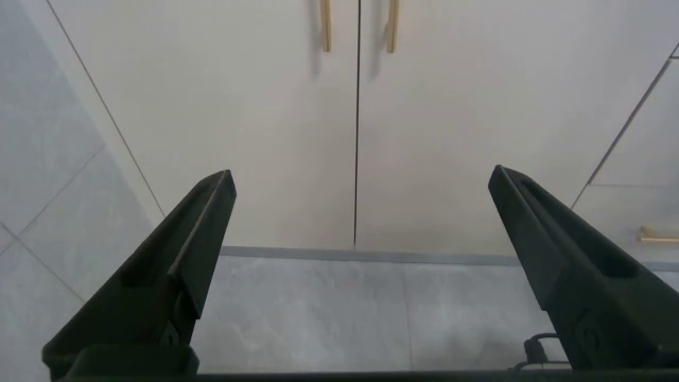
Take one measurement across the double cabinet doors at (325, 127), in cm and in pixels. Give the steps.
True size ≈ 75.6 cm
Opposite edges: (118, 127), (622, 127)
Apparent size = 622 − 118 = 504 px
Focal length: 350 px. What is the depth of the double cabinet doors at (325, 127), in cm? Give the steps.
Depth = focal length × true size / apparent size = 350 × 75.6 / 504 = 52.5 cm
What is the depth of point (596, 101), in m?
0.473
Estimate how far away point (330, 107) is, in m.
0.492
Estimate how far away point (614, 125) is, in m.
0.499
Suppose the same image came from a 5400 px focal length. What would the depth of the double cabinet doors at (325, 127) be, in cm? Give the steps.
Depth = focal length × true size / apparent size = 5400 × 75.6 / 504 = 810.0 cm
